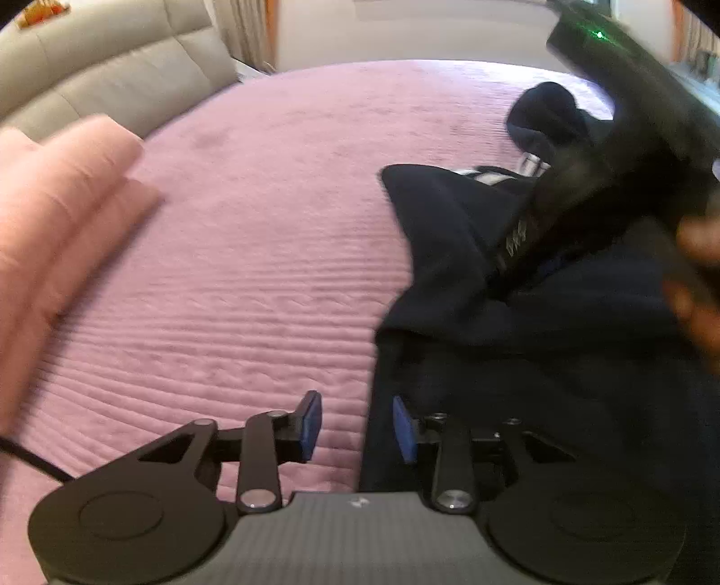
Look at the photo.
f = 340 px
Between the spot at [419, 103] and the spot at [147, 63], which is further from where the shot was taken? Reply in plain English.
the spot at [147, 63]

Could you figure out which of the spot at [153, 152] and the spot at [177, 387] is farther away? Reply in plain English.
the spot at [153, 152]

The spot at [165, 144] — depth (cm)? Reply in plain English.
65.9 cm.

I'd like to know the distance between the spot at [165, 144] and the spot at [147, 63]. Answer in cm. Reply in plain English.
approx 54.2 cm

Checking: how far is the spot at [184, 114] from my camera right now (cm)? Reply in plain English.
I'd say 90.0 cm.

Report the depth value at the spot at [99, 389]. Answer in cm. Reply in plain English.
It's about 21.4 cm away.

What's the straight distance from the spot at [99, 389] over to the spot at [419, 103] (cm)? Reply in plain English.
It's about 64.5 cm.

